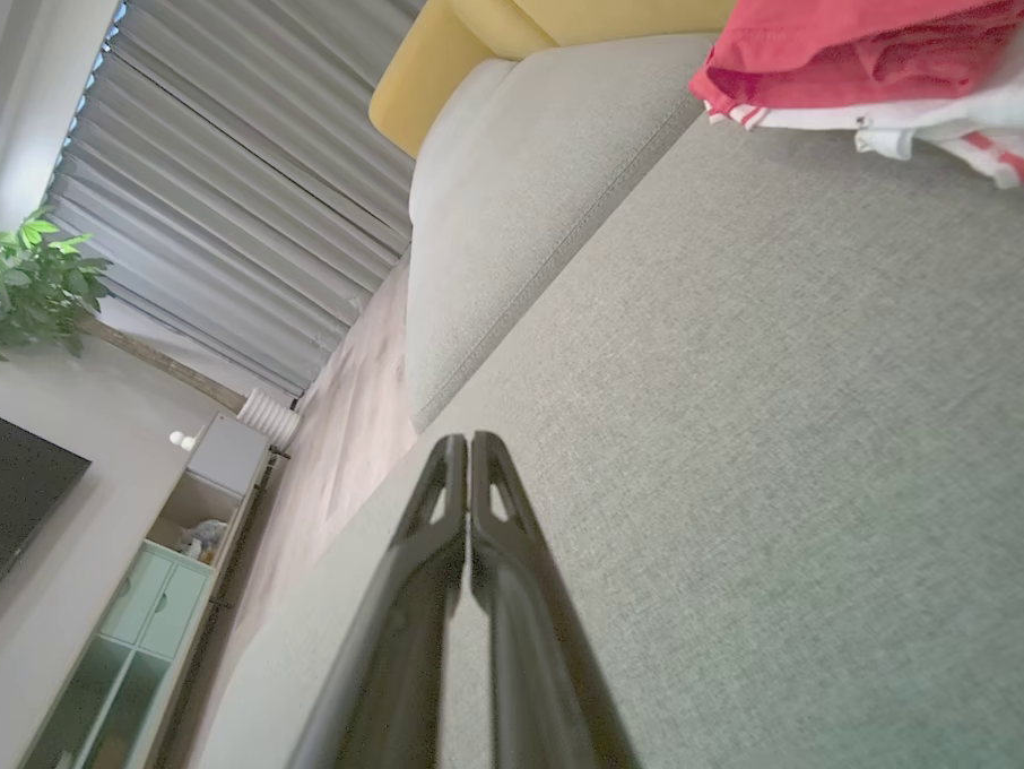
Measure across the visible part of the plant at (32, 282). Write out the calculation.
True size ≈ 69.4 cm
Edges: (27, 217), (37, 346)
Size in pixels = √((37 - 27)² + (346 - 217)²) = 129 px
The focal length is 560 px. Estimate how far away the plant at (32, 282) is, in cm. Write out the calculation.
Depth = focal length × true size / size in pixels = 560 × 69.4 / 129 = 301.3 cm
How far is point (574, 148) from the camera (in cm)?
60.9
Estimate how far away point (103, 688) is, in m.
1.99
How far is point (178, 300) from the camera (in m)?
3.84
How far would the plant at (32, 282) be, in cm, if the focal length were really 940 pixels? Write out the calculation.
Depth = focal length × true size / size in pixels = 940 × 69.4 / 129 = 505.7 cm
